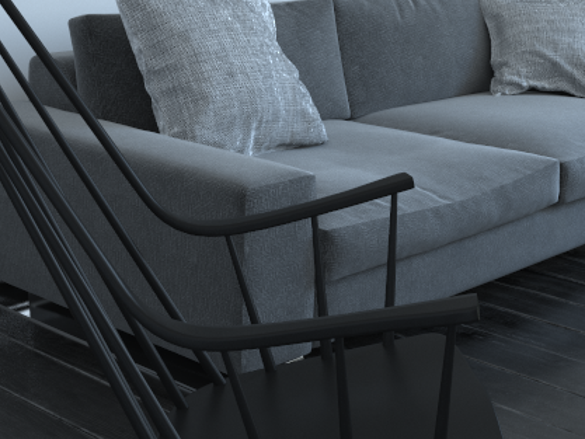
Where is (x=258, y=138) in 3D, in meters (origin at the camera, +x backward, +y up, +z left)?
(-3.07, 0.20, 0.08)

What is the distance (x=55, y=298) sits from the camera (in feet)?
9.56

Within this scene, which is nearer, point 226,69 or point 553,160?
point 226,69

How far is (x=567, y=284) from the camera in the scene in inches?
135

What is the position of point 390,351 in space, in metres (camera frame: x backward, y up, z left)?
(-1.90, -0.20, -0.15)

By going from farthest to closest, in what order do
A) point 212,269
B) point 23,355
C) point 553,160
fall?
point 553,160
point 23,355
point 212,269

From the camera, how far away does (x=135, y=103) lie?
3.12m

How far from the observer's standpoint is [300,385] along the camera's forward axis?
6.02 ft

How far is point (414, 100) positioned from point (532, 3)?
601mm

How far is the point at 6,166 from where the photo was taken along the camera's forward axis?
143 cm

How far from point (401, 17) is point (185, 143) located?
138 cm

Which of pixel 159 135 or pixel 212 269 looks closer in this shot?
pixel 212 269

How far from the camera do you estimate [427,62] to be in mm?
3967

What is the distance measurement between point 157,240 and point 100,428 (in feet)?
1.33

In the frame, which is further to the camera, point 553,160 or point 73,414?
point 553,160

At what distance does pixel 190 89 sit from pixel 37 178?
1.57 meters

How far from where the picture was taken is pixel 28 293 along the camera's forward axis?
3205 millimetres

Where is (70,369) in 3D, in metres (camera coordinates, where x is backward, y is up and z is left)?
(-2.76, -0.33, 0.49)

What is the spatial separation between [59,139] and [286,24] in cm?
190

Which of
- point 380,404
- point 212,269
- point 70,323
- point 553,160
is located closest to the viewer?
point 380,404

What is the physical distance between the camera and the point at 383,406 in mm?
1716

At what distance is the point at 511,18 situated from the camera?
4160mm

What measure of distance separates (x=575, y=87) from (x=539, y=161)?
102cm
